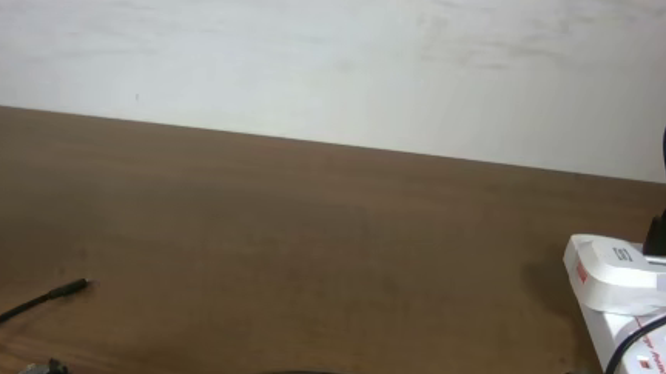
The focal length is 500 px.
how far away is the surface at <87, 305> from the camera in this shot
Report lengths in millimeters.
approximately 347 millimeters

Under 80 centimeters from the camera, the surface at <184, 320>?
yes

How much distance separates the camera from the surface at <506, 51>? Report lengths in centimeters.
approximately 54.7 centimeters

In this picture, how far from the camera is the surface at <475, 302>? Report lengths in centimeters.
approximately 37.8 centimeters

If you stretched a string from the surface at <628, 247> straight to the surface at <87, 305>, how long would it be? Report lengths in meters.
approximately 0.382 meters

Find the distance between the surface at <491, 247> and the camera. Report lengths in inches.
approximately 17.6 inches

